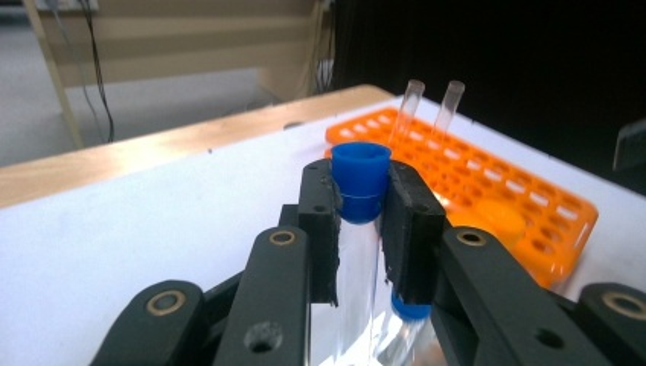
Q: If I'm looking through this camera, how far away is pixel (101,153)? A rough figure will do. Reply in plain English.
A: The camera is 15 in from pixel (101,153).
Q: Which of these is closer to the viewer: pixel (451,258) or pixel (259,151)? Reply in plain English.
A: Pixel (451,258), it seems.
Q: What's the distance to pixel (32,25) from the camera position? A rough figure will do. Reply in plain English.
A: About 42 in from the camera.
Q: From this vantage point, how far off is pixel (363,206)? A rough figure will do. Reply in plain English.
A: 4 in or so.
Q: Would pixel (159,38) be more than 40 in from the camera in this shot?
A: Yes
Q: Tell me the distance from the viewpoint to pixel (131,44). A rough figure will do. Reply in plain English.
A: Roughly 50 in.
